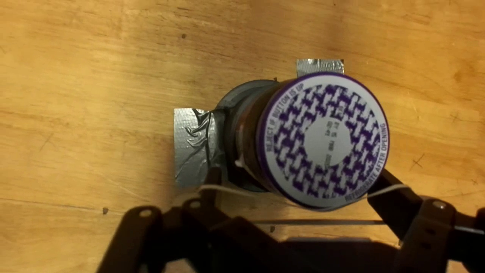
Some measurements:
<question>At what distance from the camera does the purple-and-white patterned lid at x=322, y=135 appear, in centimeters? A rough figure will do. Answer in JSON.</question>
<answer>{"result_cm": 13}</answer>
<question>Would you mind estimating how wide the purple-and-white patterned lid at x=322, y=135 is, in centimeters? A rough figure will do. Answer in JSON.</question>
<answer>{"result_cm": 7}</answer>
